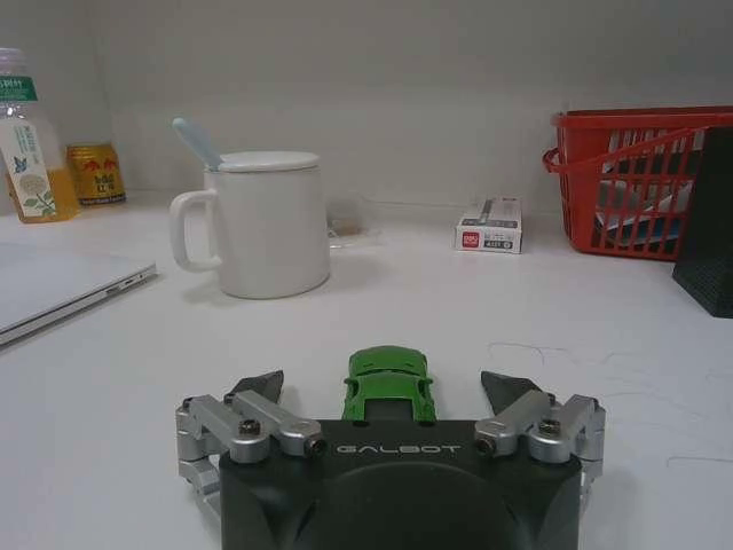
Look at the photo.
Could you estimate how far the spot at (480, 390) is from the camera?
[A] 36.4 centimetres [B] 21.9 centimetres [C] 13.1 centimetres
B
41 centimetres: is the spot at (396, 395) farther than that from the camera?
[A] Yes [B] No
B
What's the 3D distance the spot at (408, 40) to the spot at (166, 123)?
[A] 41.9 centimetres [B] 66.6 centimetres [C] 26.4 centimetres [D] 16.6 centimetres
A
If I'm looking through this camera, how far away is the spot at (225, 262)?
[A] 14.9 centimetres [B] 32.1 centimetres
B
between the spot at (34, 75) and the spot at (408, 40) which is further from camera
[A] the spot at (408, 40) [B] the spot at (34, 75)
B
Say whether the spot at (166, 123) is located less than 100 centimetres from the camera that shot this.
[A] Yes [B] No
A
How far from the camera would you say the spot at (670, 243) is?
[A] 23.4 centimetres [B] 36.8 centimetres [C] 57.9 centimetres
B
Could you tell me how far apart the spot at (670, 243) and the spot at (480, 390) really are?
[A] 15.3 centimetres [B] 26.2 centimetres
B
